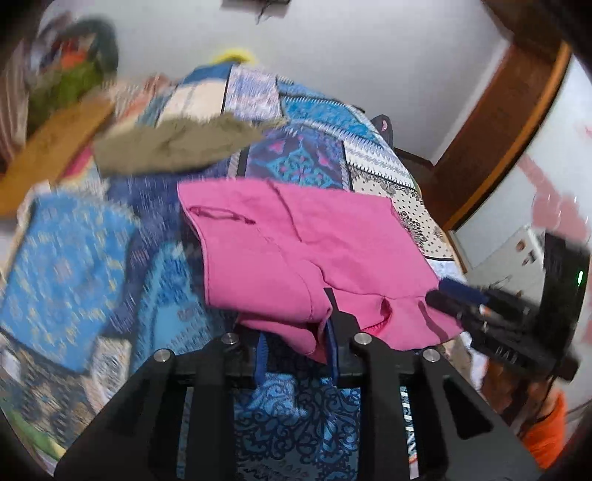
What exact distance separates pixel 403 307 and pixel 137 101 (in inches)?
41.90

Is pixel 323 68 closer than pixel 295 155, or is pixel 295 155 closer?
pixel 295 155

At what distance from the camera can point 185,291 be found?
0.541ft

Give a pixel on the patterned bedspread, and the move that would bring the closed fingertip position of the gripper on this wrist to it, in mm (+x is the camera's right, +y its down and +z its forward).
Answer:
[296,418], offset (0, 71, -27)

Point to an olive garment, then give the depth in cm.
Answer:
[178,144], 35.6 cm

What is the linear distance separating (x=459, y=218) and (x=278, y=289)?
1.558 m

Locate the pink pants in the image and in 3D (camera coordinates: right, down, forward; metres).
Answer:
(296, 252), at (0.000, 0.011, 0.194)

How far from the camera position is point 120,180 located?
23.3 cm

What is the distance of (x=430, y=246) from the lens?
0.405m

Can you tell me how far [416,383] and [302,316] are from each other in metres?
0.057

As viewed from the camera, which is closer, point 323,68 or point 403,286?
point 403,286

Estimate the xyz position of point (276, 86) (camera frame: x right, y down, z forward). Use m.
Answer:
(-0.070, -0.517, 0.645)

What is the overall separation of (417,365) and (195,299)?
0.156 metres

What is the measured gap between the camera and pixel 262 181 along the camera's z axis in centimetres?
25.3

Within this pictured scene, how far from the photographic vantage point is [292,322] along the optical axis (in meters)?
0.100

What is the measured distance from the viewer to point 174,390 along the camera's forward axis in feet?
0.186

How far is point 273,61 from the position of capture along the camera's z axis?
46.87 inches

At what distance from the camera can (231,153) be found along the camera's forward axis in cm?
35.6

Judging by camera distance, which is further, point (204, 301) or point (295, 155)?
point (295, 155)

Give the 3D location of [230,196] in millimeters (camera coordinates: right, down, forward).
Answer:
(-68, -43, 223)
